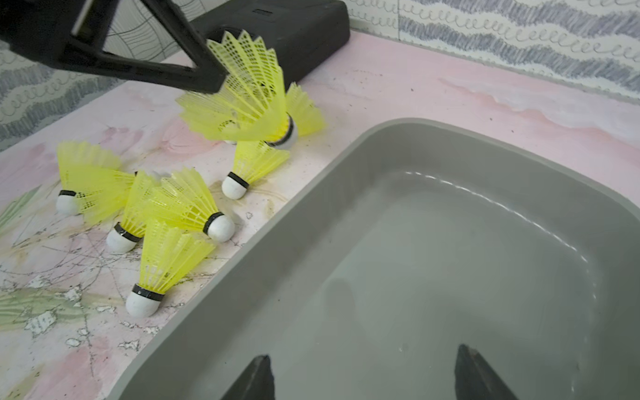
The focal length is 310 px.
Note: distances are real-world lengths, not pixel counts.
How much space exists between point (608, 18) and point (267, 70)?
0.425m

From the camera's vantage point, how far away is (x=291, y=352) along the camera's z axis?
0.850 feet

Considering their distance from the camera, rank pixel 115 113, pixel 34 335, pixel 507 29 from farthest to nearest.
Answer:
pixel 115 113 → pixel 507 29 → pixel 34 335

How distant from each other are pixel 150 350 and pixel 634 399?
28.6 cm

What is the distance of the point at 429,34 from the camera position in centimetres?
51.4

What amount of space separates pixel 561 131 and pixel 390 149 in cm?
21.3

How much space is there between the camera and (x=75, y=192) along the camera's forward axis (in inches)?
15.89

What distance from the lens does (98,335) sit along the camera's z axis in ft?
1.028

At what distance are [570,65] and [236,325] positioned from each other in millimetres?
514

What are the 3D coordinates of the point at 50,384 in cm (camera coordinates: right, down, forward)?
(-21.9, 14.3, 29.5)

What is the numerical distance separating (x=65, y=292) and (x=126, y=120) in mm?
278

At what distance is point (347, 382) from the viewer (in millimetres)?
236

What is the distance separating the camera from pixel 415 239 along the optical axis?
292 millimetres

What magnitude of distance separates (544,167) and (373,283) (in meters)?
0.174

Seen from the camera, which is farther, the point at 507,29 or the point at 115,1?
the point at 507,29

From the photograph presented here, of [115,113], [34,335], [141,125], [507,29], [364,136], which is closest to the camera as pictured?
[364,136]

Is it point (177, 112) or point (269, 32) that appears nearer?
point (269, 32)

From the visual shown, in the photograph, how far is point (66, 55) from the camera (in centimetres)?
15.7

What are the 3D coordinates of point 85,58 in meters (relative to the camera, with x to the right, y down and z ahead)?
(-0.109, -0.063, 0.163)

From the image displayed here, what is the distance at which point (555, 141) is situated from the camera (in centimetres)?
32.7

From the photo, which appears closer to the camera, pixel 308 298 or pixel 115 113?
pixel 308 298

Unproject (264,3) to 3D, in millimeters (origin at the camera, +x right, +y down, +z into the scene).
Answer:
(-94, -323, 562)

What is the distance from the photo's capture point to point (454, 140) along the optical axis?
0.947 feet
